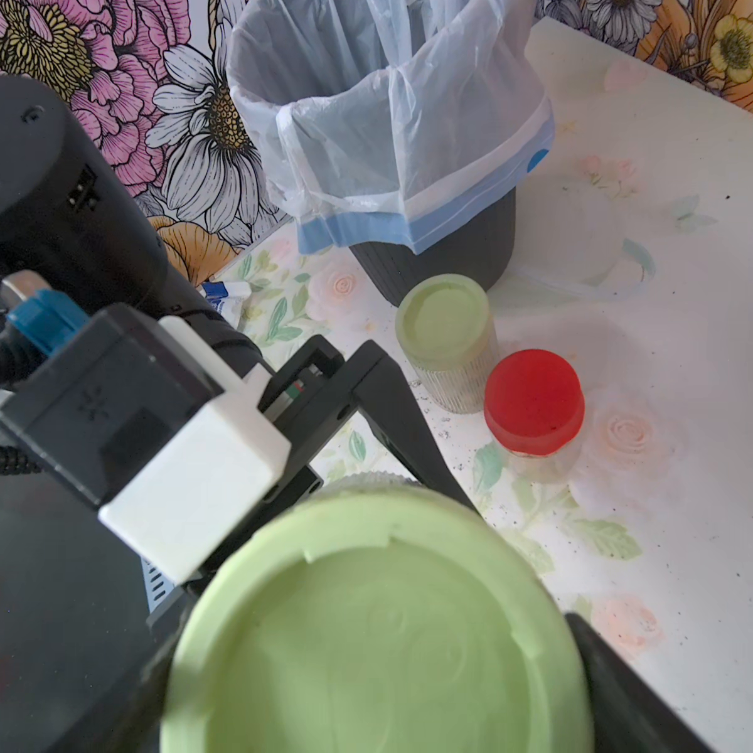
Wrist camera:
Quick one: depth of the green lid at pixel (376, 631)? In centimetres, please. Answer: 8.2cm
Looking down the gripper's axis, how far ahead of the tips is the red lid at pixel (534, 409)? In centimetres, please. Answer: 20.2cm
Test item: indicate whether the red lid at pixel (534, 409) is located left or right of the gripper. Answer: right
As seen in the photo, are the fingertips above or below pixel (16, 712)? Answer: above
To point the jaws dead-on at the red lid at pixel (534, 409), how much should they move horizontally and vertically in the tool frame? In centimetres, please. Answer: right by 11.1cm / down by 5.6cm
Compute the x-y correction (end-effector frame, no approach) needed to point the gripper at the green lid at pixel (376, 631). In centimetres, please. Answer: left by 0.0cm / up by 1.2cm
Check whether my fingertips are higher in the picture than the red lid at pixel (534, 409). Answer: no
